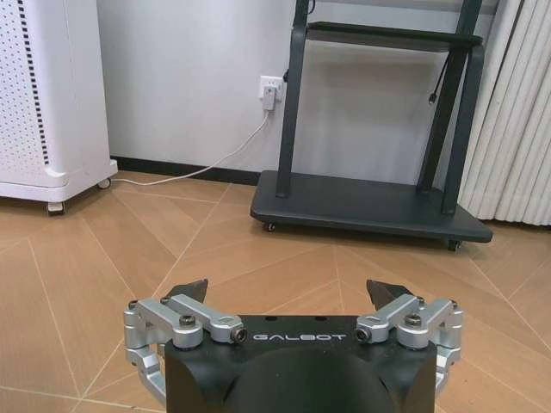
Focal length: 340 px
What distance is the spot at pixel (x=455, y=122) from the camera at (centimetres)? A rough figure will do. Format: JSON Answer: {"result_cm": 120}
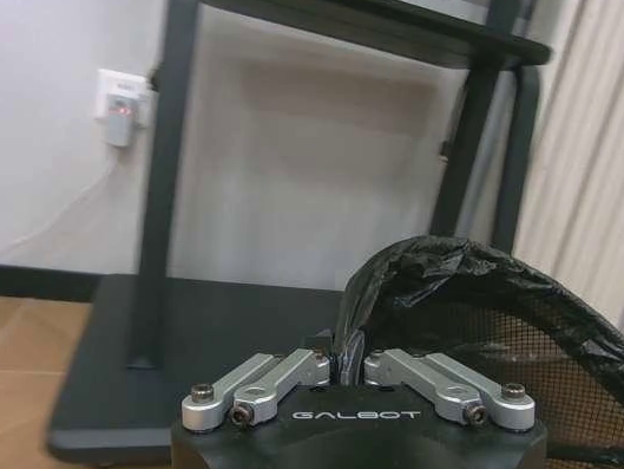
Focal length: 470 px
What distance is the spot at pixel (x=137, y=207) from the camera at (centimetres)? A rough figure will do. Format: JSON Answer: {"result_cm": 87}
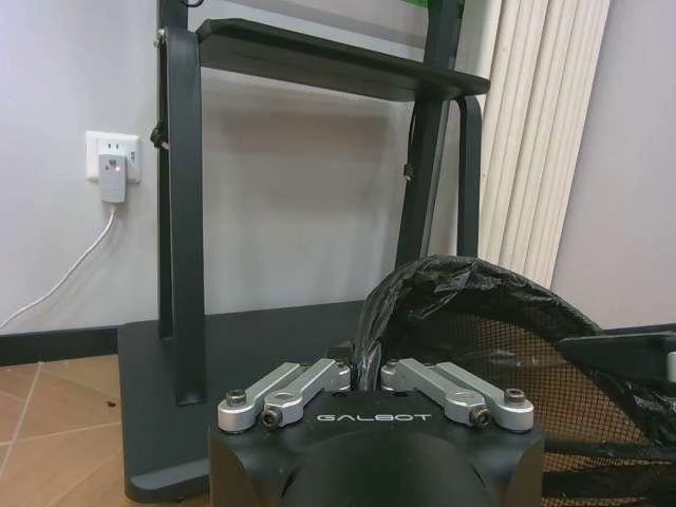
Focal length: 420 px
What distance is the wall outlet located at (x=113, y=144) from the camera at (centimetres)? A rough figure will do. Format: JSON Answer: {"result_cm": 74}
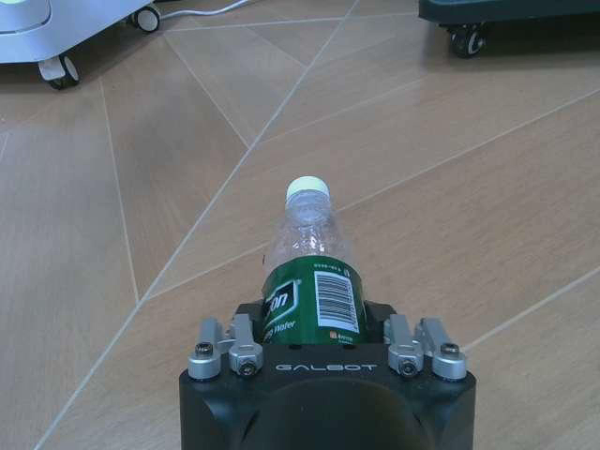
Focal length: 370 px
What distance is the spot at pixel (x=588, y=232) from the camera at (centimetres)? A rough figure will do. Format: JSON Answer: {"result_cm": 25}
